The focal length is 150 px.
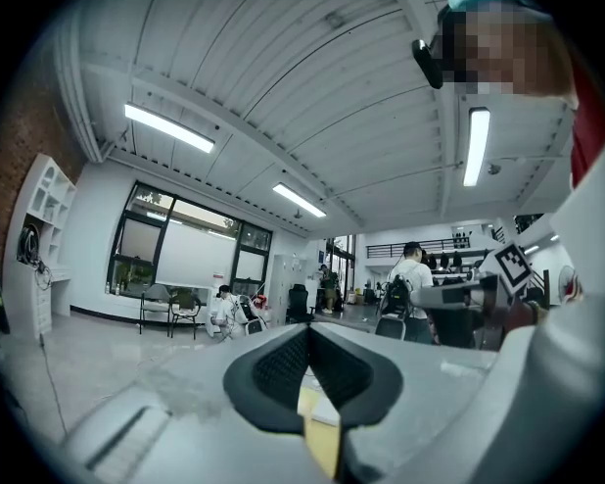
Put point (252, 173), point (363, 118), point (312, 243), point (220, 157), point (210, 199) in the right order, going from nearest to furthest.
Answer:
point (363, 118) → point (220, 157) → point (252, 173) → point (210, 199) → point (312, 243)

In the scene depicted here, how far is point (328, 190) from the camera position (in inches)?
101.12

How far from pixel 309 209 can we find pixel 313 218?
1256 mm

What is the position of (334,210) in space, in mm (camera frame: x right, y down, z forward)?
(718, -723, 3267)

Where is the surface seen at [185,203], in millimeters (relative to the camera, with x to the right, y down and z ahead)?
(-2490, -846, 2648)

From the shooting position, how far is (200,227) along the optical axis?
113.12 inches

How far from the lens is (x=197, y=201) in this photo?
9.160 feet

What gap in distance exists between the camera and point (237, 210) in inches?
130.92

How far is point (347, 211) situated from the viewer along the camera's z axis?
303.8 cm

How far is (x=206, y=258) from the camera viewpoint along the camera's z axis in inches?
114.89

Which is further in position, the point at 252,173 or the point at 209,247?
the point at 209,247

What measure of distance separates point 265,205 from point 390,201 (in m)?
2.716

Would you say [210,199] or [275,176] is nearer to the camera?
[275,176]

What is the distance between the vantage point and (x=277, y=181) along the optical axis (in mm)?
2544

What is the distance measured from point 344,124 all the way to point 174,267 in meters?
3.665

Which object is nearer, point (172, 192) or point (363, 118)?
point (363, 118)

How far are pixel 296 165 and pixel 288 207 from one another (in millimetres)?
1473

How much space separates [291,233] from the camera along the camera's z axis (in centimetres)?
452.9

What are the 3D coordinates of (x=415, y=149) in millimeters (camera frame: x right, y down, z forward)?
(1406, -1179, 1417)

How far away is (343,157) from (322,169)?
39.4cm

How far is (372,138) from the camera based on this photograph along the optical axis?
1.467 meters

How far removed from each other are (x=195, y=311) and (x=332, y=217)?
3567 millimetres

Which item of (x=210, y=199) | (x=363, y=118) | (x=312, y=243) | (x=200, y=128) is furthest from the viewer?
(x=312, y=243)
